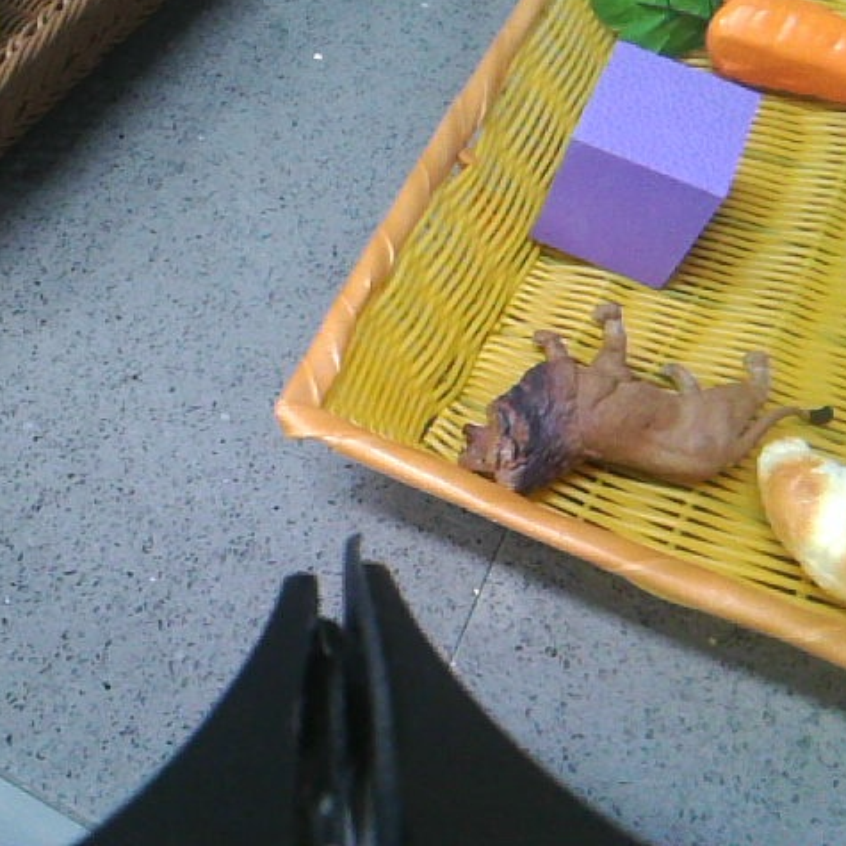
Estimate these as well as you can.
Prompt: Suppose the yellow basket at x=788, y=276 and a cup placed at the exact middle of the image trade positions. Which way does the cup travel, left or right?
A) right
B) left
Response: A) right

Prompt: Which of the image's two halves, left or right, should you print if you want the purple block at x=645, y=173 out of the print?
A) right
B) left
Response: B) left

Prompt: If the robot exchanged the positions of the bread roll at x=832, y=512 and the brown toy at x=570, y=414, would the brown toy at x=570, y=414 appear on the right or left of the bread roll at x=832, y=512?
A) left
B) right
Response: B) right

Prompt: To crop this photo so the orange carrot at x=773, y=40 is cut out but the purple block at x=645, y=173 stays in, which side should be trimmed: right or left?
A) left
B) right
Response: B) right

Prompt: Which edge should a side-to-side scan start from, left or right, if the brown toy at x=570, y=414 is meant to come ahead of the orange carrot at x=773, y=40?
A) left
B) right
Response: A) left

